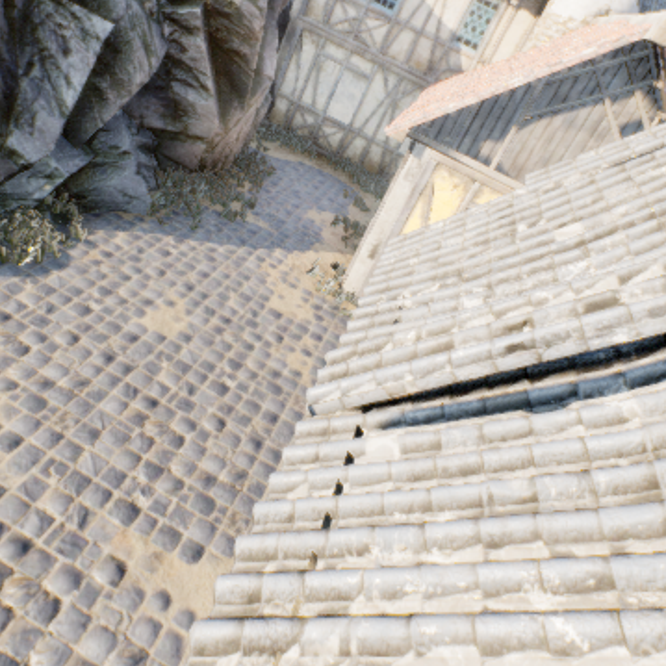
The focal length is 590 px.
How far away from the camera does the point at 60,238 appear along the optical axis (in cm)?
808

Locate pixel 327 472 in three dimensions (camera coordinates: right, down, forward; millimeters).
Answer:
(-27, 576, 2730)

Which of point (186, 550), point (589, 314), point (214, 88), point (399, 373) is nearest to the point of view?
point (589, 314)

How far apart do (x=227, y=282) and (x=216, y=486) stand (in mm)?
3696

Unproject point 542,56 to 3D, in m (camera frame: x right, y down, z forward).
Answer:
(3.38, -4.46, 8.99)

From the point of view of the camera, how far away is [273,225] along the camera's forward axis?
11352 millimetres

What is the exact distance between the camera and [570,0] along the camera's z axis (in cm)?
1150

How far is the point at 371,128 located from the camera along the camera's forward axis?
49.3 ft

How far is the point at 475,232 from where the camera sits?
4605 mm

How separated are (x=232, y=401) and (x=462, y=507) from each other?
5318mm

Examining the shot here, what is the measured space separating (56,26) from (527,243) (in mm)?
7370

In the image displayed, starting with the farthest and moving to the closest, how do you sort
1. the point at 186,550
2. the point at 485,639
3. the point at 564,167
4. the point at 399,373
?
the point at 186,550
the point at 564,167
the point at 399,373
the point at 485,639

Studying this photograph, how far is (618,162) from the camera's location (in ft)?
14.4

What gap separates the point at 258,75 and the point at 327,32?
391cm

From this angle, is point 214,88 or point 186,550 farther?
point 214,88

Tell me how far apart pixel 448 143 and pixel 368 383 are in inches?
259

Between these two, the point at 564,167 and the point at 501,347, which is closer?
the point at 501,347

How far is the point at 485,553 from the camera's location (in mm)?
2142

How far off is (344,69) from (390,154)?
253cm

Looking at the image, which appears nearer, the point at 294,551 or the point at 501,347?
the point at 294,551

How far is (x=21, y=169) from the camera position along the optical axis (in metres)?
7.99

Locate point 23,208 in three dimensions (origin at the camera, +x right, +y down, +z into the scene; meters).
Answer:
(-4.40, -1.80, 8.15)

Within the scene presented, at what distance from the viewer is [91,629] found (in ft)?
16.3
